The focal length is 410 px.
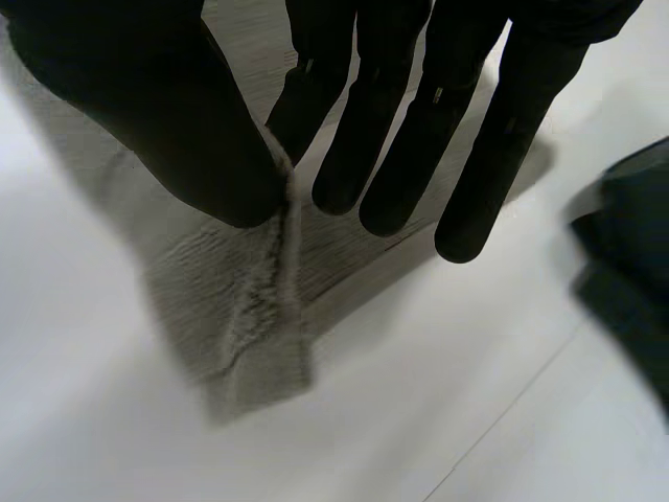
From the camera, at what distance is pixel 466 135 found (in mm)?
296
